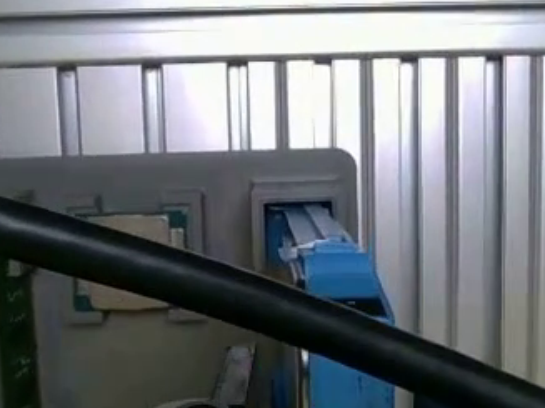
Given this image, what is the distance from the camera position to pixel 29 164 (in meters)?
0.302

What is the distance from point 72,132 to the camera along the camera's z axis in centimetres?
30.8

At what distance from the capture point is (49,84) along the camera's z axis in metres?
0.304

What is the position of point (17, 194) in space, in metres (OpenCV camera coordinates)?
(-0.114, -0.004, 0.296)

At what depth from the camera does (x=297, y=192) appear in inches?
11.38

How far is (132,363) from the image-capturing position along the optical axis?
311 millimetres

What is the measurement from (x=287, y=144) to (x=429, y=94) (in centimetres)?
7.0

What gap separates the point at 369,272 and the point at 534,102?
20.1 centimetres

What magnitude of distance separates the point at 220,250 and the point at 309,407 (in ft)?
0.511

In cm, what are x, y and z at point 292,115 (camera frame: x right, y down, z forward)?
(0.9, -4.1, 30.6)

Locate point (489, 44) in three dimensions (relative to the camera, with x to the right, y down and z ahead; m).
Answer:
(0.101, -0.075, 0.302)

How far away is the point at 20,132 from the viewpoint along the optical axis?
306mm

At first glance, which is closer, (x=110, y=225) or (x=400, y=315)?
(x=110, y=225)

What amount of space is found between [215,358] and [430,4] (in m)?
0.194

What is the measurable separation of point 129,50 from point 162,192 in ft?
0.223

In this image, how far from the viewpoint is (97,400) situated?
0.313 m

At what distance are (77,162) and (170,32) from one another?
0.241 feet

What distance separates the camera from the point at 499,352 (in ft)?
1.042

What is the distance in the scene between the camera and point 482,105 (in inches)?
12.02

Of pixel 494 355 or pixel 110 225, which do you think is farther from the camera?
pixel 494 355
